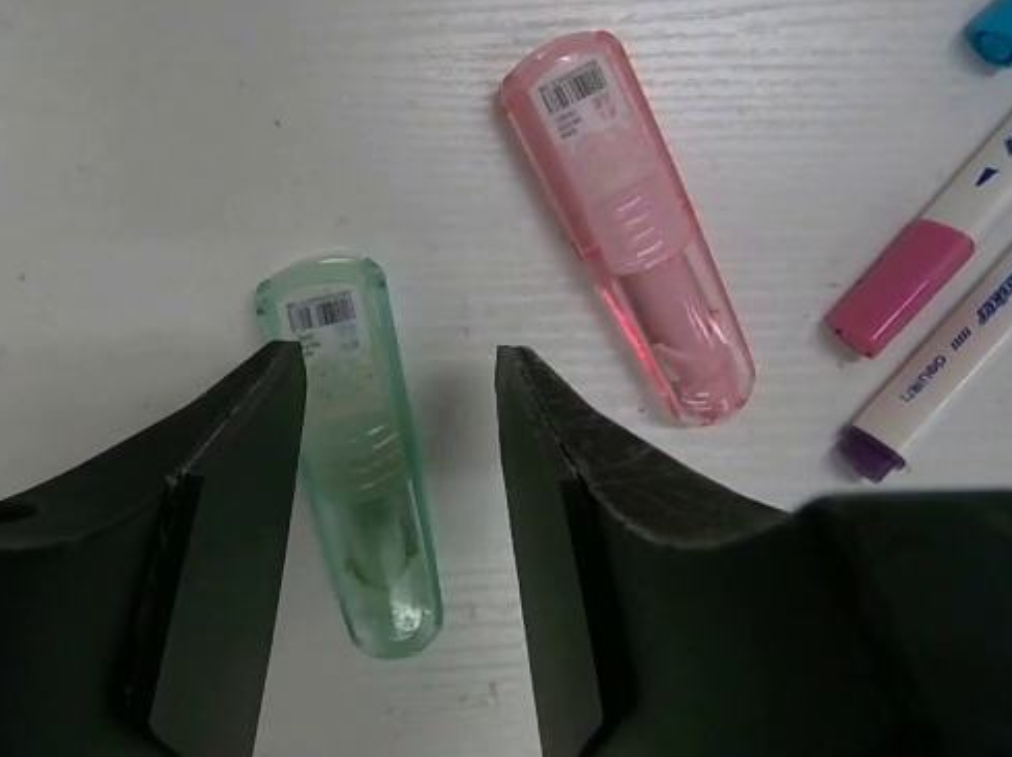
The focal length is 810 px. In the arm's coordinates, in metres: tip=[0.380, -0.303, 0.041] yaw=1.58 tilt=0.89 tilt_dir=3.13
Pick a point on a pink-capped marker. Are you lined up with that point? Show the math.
Pink-capped marker: pixel (971, 189)
Going straight down, the gripper lands at: (398, 349)
Offset right in the picture ≈ 0.120 m
Offset up in the picture ≈ 0.033 m
Picture right, in the arm's axes = (cos(yaw), sin(yaw)) = (cos(1.58), sin(1.58)) = (-0.009, 1.000)
Picture up, in the arm's axes = (-sin(yaw), cos(yaw)) = (-1.000, -0.009)
Move = offset right · picture right + offset up · picture up = 0.120 · (-0.009, 1.000) + 0.033 · (-1.000, -0.009) = (-0.034, 0.120) m
Target = tip + move = (0.380, -0.303) + (-0.034, 0.120) = (0.346, -0.183) m
Distance to move = √((-0.034)² + 0.120²) = 0.125 m
Lined up (within 0.02 m)? 0.125 ≥ 0.02, so no
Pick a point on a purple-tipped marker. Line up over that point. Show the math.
Purple-tipped marker: pixel (981, 327)
Going straight down, the gripper lands at: (398, 349)
Offset right in the picture ≈ 0.122 m
Offset up in the picture ≈ 0.004 m
Picture right, in the arm's axes = (cos(yaw), sin(yaw)) = (cos(1.58), sin(1.58)) = (-0.009, 1.000)
Picture up, in the arm's axes = (-sin(yaw), cos(yaw)) = (-1.000, -0.009)
Move = offset right · picture right + offset up · picture up = 0.122 · (-0.009, 1.000) + 0.004 · (-1.000, -0.009) = (-0.005, 0.122) m
Target = tip + move = (0.380, -0.303) + (-0.005, 0.122) = (0.375, -0.181) m
Distance to move = √((-0.005)² + 0.122²) = 0.122 m
Lined up before the move (within 0.02 m)? 0.122 ≥ 0.02, so no
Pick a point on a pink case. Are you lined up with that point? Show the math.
Pink case: pixel (630, 230)
Going straight down, the gripper lands at: (398, 349)
Offset right in the picture ≈ 0.046 m
Offset up in the picture ≈ 0.025 m
Picture right, in the arm's axes = (cos(yaw), sin(yaw)) = (cos(1.58), sin(1.58)) = (-0.009, 1.000)
Picture up, in the arm's axes = (-sin(yaw), cos(yaw)) = (-1.000, -0.009)
Move = offset right · picture right + offset up · picture up = 0.046 · (-0.009, 1.000) + 0.025 · (-1.000, -0.009) = (-0.025, 0.046) m
Target = tip + move = (0.380, -0.303) + (-0.025, 0.046) = (0.355, -0.257) m
Distance to move = √((-0.025)² + 0.046²) = 0.052 m
Lined up (within 0.02 m)? 0.052 ≥ 0.02, so no
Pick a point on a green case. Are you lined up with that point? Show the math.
Green case: pixel (365, 528)
Going straight down, the gripper lands at: (398, 349)
Offset right in the picture ≈ -0.007 m
Offset up in the picture ≈ -0.037 m
Picture right, in the arm's axes = (cos(yaw), sin(yaw)) = (cos(1.58), sin(1.58)) = (-0.009, 1.000)
Picture up, in the arm's axes = (-sin(yaw), cos(yaw)) = (-1.000, -0.009)
Move = offset right · picture right + offset up · picture up = -0.007 · (-0.009, 1.000) + (-0.037) · (-1.000, -0.009) = (0.037, -0.007) m
Target = tip + move = (0.380, -0.303) + (0.037, -0.007) = (0.417, -0.310) m
Distance to move = √(0.037² + (-0.007)²) = 0.038 m
Lined up (within 0.02 m)? 0.038 ≥ 0.02, so no
